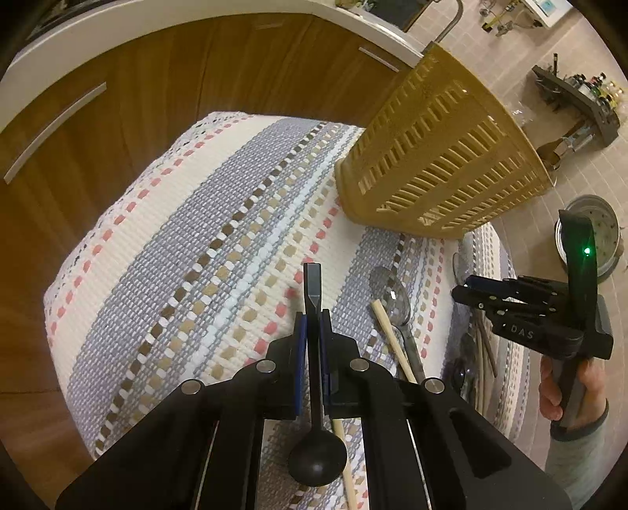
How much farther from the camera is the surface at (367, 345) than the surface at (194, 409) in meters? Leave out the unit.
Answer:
0.107
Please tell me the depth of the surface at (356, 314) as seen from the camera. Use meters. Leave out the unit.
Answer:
0.169
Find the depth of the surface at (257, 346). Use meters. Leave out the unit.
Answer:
0.134
